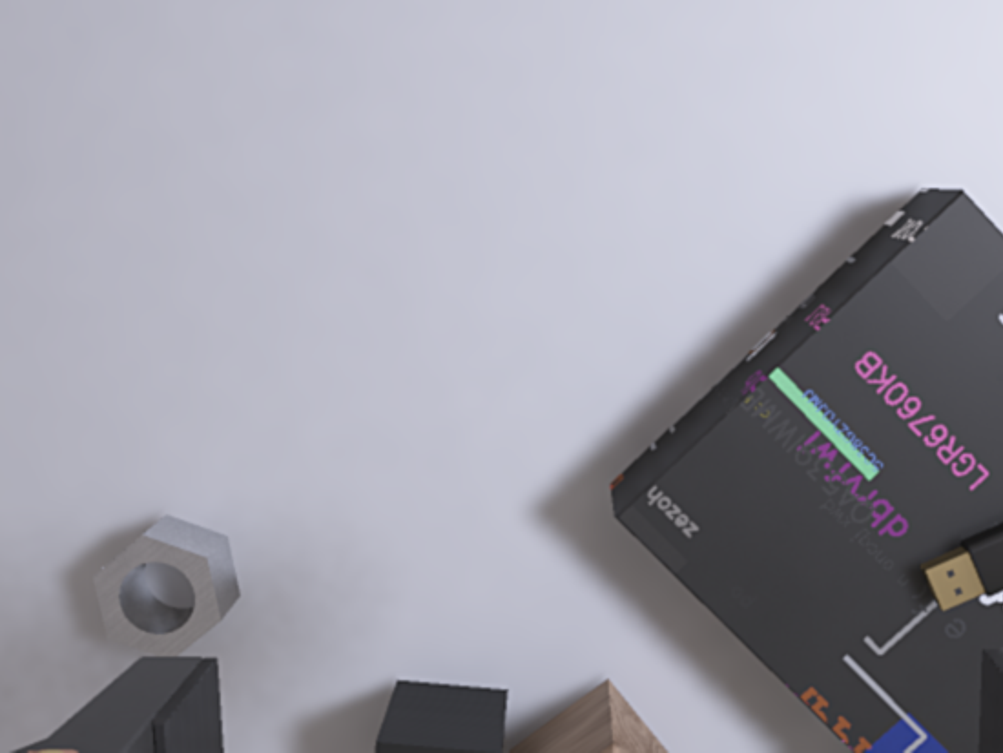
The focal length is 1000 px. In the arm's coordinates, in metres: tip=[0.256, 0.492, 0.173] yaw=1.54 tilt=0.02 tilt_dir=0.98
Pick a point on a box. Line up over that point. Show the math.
Box: pixel (909, 467)
Going straight down, the gripper lands at: (583, 434)
Offset right in the picture ~ 0.084 m
Offset up in the picture ~ -0.002 m
Picture right, in the arm's axes = (cos(yaw), sin(yaw)) = (cos(1.54), sin(1.54)) = (0.031, 1.000)
Picture up, in the arm's axes = (-sin(yaw), cos(yaw)) = (-1.000, 0.031)
Move = offset right * picture right + offset up * picture up = 0.084 * (0.031, 1.000) + (-0.002) * (-1.000, 0.031) = (0.005, 0.084) m
Target = tip + move = (0.256, 0.492) + (0.005, 0.084) = (0.261, 0.576) m
Length of the move = sqrt(0.005**2 + 0.084**2) = 0.084 m
Lined up before the move (within 0.02 m)? 0.084 >= 0.02, so no
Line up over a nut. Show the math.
Nut: pixel (150, 613)
Going straight down, the gripper lands at: (583, 434)
Offset right in the picture ~ -0.125 m
Offset up in the picture ~ -0.049 m
Picture right, in the arm's axes = (cos(yaw), sin(yaw)) = (cos(1.54), sin(1.54)) = (0.031, 1.000)
Picture up, in the arm's axes = (-sin(yaw), cos(yaw)) = (-1.000, 0.031)
Move = offset right * picture right + offset up * picture up = -0.125 * (0.031, 1.000) + (-0.049) * (-1.000, 0.031) = (0.045, -0.127) m
Target = tip + move = (0.256, 0.492) + (0.045, -0.127) = (0.301, 0.365) m
Length of the move = sqrt(0.045**2 + (-0.127)**2) = 0.135 m
Lined up before the move (within 0.02 m)? 0.135 >= 0.02, so no
